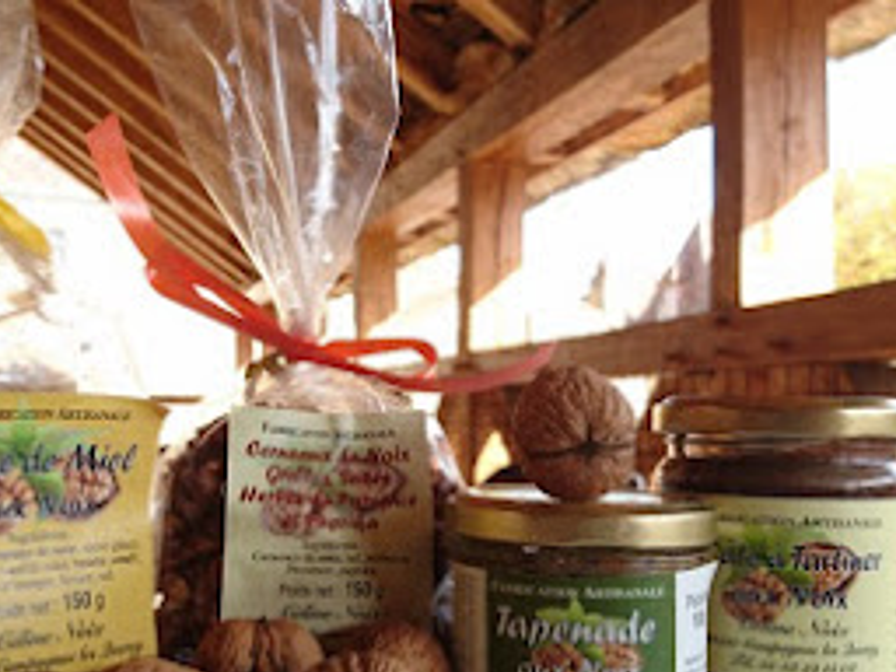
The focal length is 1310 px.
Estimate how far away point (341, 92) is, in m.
0.416
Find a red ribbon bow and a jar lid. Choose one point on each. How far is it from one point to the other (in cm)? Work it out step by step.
Red ribbon bow: at (246, 309), depth ≈ 39.1 cm
Jar lid: at (582, 519), depth ≈ 32.0 cm
Gap across the image ≈ 10.6 cm
Depth gap = 39.1 − 32.0 = 7.1 cm
Distance = √(gap across the image² + depth gap²) = √(10.6² + 7.1²) = 12.8 cm
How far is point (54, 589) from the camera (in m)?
0.333
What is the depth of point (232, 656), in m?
0.329
